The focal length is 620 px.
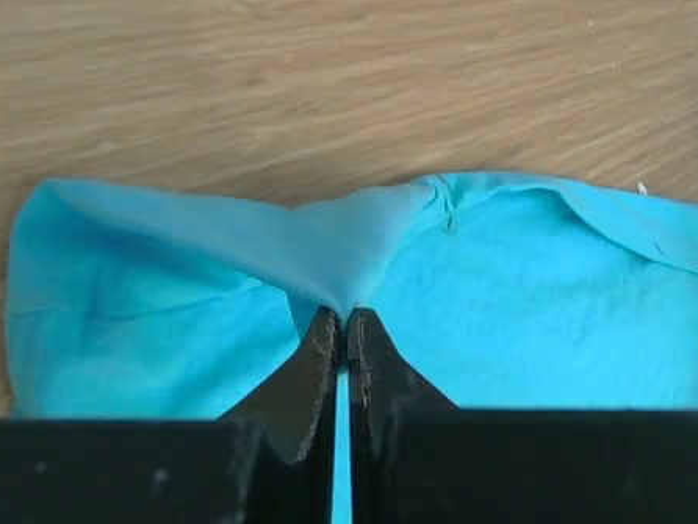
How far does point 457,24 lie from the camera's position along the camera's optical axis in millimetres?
339

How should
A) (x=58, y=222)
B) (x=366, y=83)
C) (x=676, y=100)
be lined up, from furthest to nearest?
(x=676, y=100)
(x=366, y=83)
(x=58, y=222)

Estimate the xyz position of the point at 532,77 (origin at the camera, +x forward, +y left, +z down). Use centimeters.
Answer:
(37.6, -11.5, -11.5)

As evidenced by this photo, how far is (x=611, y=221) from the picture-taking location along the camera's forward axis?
39.8 centimetres

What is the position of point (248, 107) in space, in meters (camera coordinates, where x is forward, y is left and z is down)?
(0.258, 0.043, -0.066)

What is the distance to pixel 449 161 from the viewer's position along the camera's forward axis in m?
0.327

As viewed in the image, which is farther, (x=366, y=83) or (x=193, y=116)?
(x=366, y=83)

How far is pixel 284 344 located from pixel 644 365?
0.274m

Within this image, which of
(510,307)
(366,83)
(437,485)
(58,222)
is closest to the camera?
(437,485)

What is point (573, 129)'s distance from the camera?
399mm

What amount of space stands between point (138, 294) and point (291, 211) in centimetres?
6.5

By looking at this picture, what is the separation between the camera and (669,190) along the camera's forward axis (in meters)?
0.470

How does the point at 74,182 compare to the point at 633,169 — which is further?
the point at 633,169

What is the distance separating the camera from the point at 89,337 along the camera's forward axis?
0.210 meters

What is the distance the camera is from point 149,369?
22.0 cm

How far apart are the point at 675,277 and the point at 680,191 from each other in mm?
82

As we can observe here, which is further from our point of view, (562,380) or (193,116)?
(562,380)

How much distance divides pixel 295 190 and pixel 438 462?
0.241 metres

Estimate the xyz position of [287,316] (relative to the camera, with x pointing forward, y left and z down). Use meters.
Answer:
(0.253, 0.025, 0.022)

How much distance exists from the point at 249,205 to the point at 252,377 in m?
0.067

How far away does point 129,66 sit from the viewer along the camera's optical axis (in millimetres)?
230

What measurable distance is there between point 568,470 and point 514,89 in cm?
36.2

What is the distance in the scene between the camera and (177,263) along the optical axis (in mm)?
224
